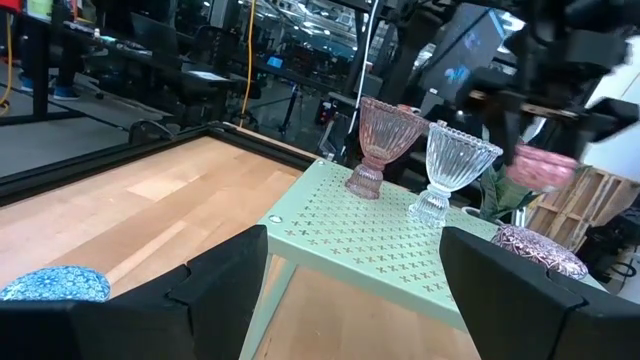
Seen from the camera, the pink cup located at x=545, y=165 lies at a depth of 347 millimetres.
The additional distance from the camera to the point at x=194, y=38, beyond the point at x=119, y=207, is 2221 millimetres.
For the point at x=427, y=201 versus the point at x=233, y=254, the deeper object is the point at x=427, y=201.
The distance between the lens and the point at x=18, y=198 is 351 millimetres.
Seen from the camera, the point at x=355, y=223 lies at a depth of 262 millimetres.
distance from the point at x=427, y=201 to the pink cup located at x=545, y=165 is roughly 147 millimetres
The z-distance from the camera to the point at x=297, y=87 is 2945 millimetres.
